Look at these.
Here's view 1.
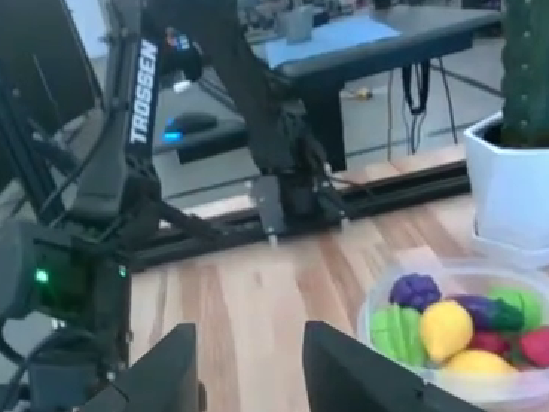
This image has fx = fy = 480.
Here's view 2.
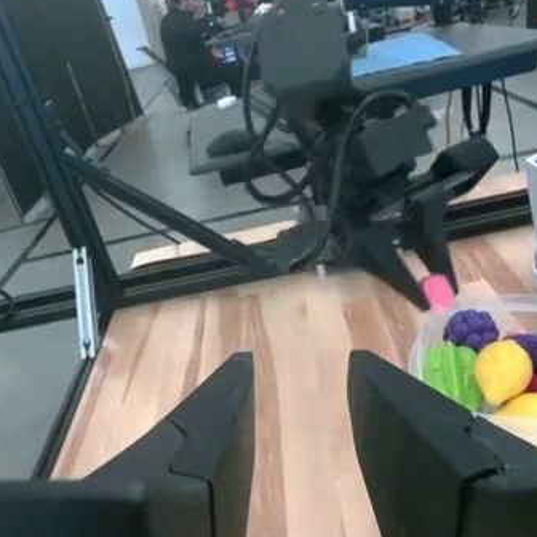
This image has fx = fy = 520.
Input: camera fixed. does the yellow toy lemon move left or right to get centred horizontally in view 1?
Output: left
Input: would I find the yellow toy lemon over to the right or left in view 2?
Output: right
